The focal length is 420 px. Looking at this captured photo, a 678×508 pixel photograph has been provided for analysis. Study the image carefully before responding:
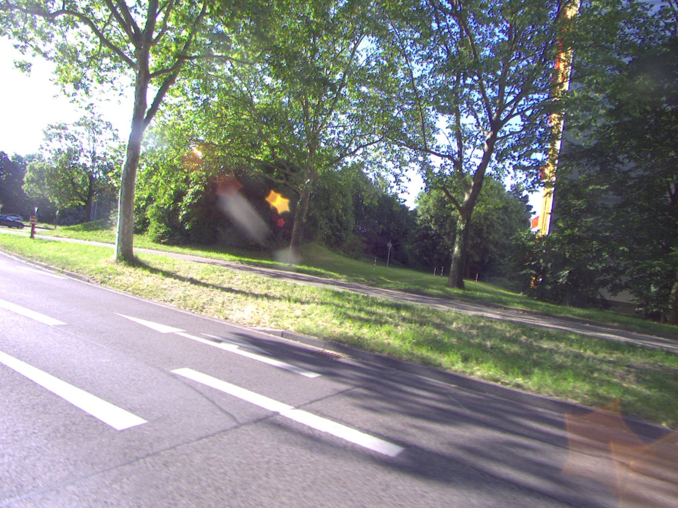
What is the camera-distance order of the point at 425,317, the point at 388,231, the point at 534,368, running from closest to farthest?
the point at 534,368 < the point at 425,317 < the point at 388,231

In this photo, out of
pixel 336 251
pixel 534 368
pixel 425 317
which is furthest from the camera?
pixel 336 251

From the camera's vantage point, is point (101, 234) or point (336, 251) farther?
point (336, 251)

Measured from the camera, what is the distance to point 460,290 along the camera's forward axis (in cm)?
1873

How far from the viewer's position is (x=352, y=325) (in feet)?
29.0

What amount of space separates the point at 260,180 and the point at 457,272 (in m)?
16.3

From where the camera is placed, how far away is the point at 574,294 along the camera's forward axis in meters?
16.8

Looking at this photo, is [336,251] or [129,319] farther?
[336,251]

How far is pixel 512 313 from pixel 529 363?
280 inches

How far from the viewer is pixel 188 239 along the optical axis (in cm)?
2826

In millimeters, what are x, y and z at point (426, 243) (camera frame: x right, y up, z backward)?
(10355, 1176, -49795)

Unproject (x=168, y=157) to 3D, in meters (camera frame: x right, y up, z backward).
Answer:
(-10.42, 5.65, -25.61)

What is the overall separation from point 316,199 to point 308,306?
19.7 metres

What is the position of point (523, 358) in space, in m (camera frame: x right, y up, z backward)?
(3.31, -1.81, -7.45)

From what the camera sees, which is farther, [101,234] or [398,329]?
[101,234]

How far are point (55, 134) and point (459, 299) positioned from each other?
147ft

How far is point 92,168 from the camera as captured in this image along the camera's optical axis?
4203cm

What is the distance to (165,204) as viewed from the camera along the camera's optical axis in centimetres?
2931

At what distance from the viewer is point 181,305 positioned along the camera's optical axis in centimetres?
1024

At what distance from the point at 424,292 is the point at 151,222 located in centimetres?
2128

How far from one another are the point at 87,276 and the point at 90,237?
20615mm

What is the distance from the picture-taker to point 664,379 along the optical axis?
273 inches

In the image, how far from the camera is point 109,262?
15004 mm
